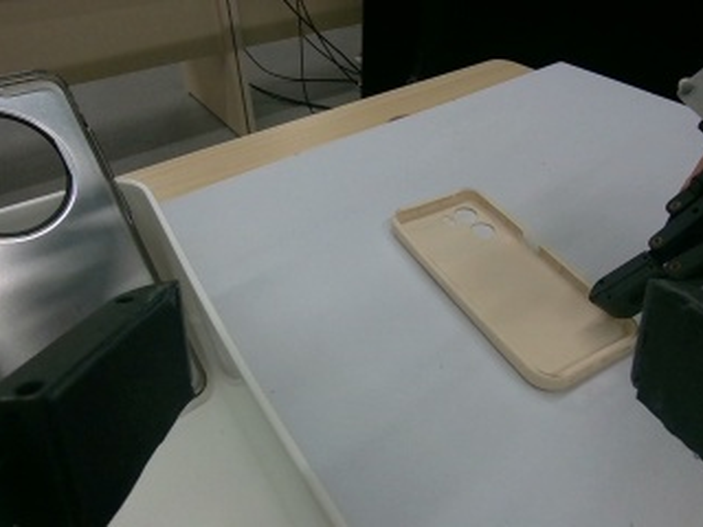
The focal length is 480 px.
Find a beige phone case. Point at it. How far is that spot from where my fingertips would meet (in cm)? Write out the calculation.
Where the fingertips would meet: pixel (412, 295), depth: about 11.4 cm
Beige phone case: pixel (515, 288), depth: about 30.8 cm
Forward = object depth - fingertip depth = 30.8 - 11.4 = 19.4 cm
Right of the fingertips: about 8.3 cm
Down from the fingertips: about 0.8 cm
Distance = sqrt(forward^2 + right^2 + down^2) = sqrt(19.4^2 + 8.3^2 + 0.8^2) = 21.1 cm
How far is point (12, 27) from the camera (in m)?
1.238
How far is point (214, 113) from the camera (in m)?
1.960
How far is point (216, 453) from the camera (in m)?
0.221
